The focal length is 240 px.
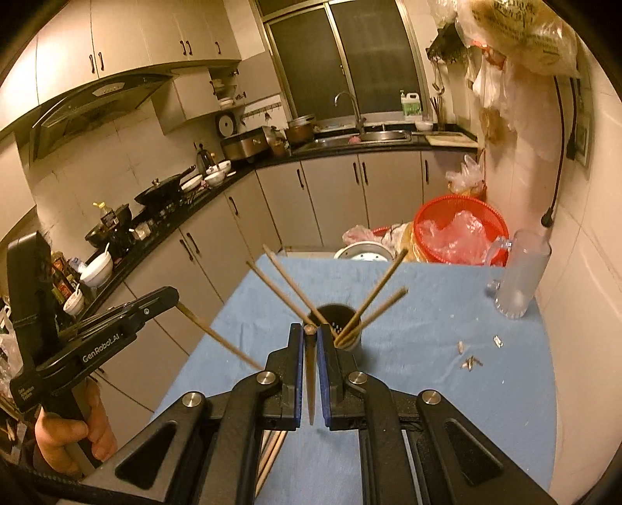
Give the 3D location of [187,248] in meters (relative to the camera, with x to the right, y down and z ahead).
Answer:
(-0.605, -0.104, 1.102)

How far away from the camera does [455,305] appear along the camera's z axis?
390 mm

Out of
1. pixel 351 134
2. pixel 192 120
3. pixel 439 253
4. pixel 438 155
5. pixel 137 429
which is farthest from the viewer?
pixel 351 134

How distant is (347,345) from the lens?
0.965 feet

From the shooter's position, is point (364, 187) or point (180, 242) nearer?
point (180, 242)

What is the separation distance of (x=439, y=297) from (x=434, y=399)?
0.412m

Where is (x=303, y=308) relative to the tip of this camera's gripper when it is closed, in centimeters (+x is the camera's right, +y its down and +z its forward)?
(-0.8, 4.5, 35.7)

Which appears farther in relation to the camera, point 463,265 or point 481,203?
point 481,203

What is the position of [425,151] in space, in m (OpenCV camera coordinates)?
(0.650, -0.643, 1.072)

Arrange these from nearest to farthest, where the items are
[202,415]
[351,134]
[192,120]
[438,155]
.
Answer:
[202,415]
[438,155]
[192,120]
[351,134]

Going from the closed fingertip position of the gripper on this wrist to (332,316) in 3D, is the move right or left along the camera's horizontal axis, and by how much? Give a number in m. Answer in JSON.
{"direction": "right", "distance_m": 0.037}

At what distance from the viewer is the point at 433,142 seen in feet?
3.252

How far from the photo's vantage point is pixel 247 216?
5.034 ft

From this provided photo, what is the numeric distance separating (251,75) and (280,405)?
224.5 cm

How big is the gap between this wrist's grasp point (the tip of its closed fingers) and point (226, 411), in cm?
7.2

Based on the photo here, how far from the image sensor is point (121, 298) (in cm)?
77.2

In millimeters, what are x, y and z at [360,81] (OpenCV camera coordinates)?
(419, -1455, 1392)

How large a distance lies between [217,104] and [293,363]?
1962mm

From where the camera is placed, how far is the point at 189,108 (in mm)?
1192

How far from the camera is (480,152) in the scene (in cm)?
86.5

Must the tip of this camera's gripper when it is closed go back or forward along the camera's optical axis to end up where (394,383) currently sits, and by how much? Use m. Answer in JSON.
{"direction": "forward", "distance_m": 0.187}

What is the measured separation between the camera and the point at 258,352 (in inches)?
16.66

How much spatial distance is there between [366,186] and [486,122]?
84.3 centimetres

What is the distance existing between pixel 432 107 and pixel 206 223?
1.707m

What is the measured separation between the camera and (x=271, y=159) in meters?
1.492

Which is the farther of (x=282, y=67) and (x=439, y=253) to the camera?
(x=282, y=67)

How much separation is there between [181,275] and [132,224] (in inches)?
20.56
